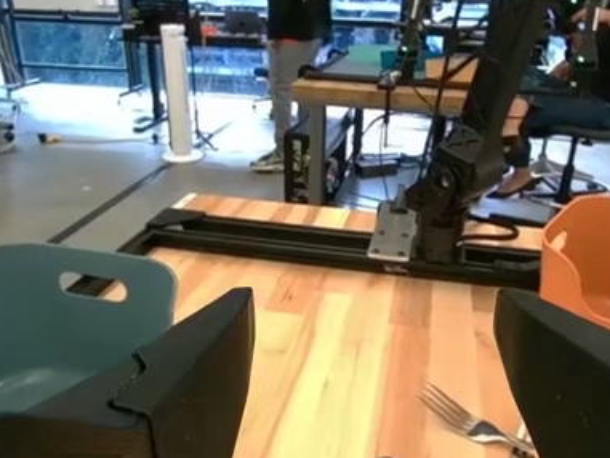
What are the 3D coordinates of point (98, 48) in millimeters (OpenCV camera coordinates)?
(-1800, -1577, 4573)

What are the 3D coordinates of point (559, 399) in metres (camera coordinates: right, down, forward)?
(0.041, 0.027, 0.081)

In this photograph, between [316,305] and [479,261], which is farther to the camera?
[479,261]

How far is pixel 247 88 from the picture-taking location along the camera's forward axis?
4.379 metres

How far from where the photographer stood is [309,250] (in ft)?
2.082

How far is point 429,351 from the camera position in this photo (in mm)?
477

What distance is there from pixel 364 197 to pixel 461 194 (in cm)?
200.7

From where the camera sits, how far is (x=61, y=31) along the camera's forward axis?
4558 mm

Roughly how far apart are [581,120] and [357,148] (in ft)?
3.825

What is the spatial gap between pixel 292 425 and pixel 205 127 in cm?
371.3

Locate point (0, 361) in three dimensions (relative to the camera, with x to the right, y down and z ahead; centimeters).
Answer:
(-24.0, 10.4, 42.0)

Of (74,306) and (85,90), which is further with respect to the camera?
(85,90)

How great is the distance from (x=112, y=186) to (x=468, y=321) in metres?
2.783

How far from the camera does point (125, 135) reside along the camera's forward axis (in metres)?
3.833

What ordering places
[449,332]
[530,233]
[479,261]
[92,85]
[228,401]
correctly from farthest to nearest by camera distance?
[92,85], [530,233], [479,261], [449,332], [228,401]

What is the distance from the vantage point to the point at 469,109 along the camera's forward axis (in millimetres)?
535

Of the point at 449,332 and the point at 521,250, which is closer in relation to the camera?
the point at 449,332

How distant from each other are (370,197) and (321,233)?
191.6 cm

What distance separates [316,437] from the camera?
38.7 centimetres

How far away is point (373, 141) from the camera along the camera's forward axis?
307.4 centimetres

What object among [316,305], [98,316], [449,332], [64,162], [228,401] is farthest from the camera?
[64,162]

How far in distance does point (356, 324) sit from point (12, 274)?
0.996 feet

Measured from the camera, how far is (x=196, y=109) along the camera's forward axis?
400.1 centimetres
